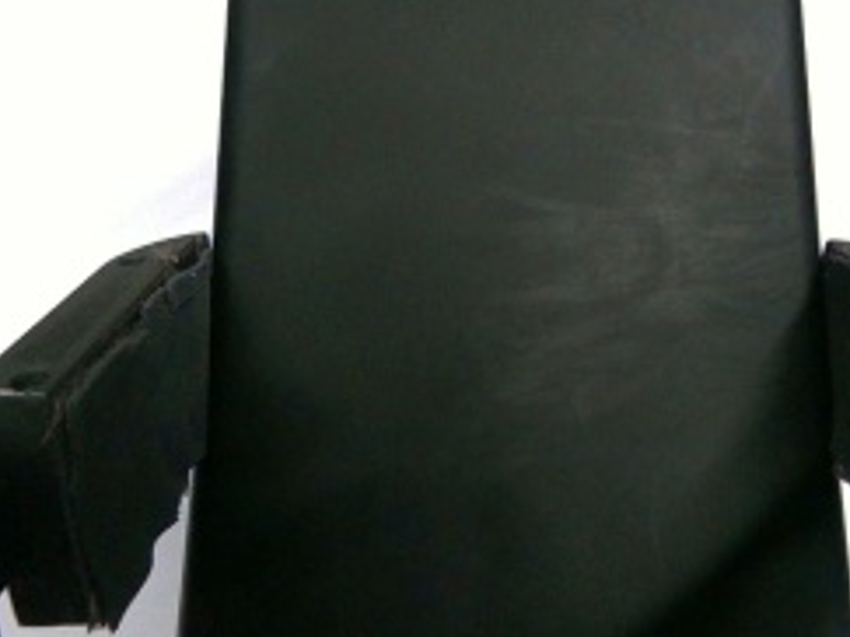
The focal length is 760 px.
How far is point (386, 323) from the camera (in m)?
0.08
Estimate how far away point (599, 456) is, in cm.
8.0
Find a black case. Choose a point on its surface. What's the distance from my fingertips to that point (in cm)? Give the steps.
Where the fingertips would meet: pixel (505, 306), depth ≈ 11.4 cm
Black case: pixel (519, 488), depth ≈ 7.9 cm
Ahead = object depth − fingertip depth = 7.9 − 11.4 = -3.5 cm
Right of the fingertips ≈ -0.1 cm
Down from the fingertips ≈ 1.7 cm
Distance = √(ahead² + right² + down²) = √((-3.5)² + (-0.1)² + 1.7²) = 3.9 cm
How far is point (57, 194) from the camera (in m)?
0.23
